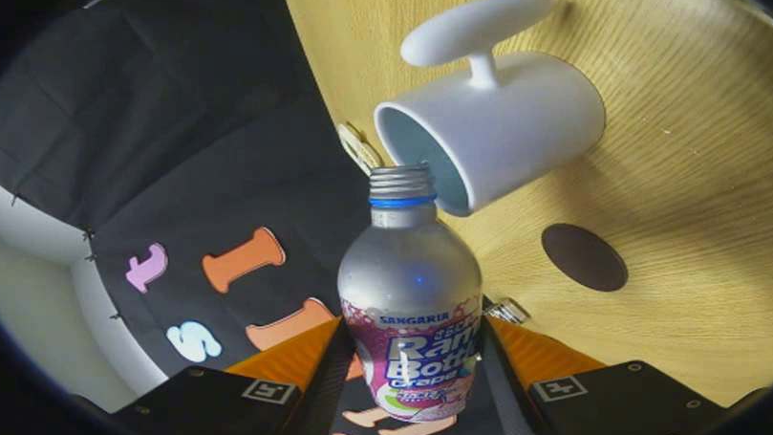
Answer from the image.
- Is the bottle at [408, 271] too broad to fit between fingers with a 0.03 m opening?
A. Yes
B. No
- A
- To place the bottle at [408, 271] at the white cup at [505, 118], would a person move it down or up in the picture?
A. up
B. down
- A
